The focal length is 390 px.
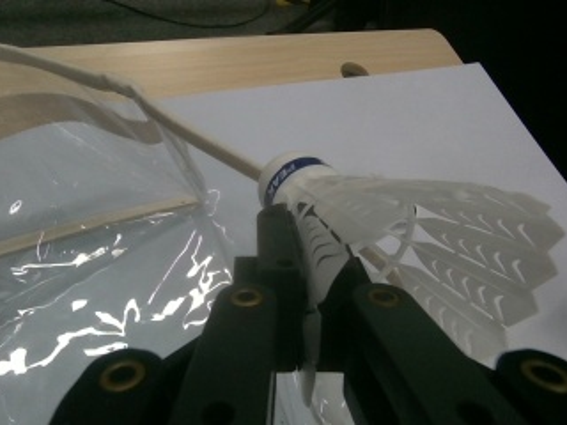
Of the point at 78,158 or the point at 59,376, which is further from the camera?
the point at 78,158

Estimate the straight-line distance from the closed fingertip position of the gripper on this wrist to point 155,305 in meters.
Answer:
0.240

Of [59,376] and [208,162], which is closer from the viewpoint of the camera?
[59,376]

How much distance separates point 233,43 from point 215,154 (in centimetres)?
38.9

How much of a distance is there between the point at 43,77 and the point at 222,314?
20.2 centimetres

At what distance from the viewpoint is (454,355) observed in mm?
58

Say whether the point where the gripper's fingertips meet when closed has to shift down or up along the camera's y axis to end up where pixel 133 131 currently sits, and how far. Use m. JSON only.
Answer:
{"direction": "up", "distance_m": 0.054}

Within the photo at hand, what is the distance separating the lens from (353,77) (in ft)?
1.747

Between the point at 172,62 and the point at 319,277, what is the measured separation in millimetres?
436

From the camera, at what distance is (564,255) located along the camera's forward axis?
1.758ft

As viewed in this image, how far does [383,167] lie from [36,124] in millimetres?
376

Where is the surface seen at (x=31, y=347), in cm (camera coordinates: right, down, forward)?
(-18.8, 10.1, 27.1)

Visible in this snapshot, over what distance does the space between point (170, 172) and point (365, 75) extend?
1.168ft

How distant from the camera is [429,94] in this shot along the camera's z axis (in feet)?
1.907

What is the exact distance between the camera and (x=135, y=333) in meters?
0.301

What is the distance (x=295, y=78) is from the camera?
1.708ft

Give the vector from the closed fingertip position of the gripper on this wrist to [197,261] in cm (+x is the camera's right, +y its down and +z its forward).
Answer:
(-8.0, 3.7, 23.0)

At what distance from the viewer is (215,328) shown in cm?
6.3

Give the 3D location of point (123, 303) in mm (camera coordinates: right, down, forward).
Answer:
(-132, 75, 307)

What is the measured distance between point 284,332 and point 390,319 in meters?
0.025

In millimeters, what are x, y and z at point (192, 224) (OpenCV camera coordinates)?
(-86, 11, 356)

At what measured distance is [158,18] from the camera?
4.302 ft

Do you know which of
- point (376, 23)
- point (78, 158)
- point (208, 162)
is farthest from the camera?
point (376, 23)

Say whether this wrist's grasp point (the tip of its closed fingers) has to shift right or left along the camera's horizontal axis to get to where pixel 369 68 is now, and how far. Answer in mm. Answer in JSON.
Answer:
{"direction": "right", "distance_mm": 127}

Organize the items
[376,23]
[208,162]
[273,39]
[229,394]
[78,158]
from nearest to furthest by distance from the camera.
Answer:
[229,394]
[78,158]
[208,162]
[273,39]
[376,23]

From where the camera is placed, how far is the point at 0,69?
0.655ft
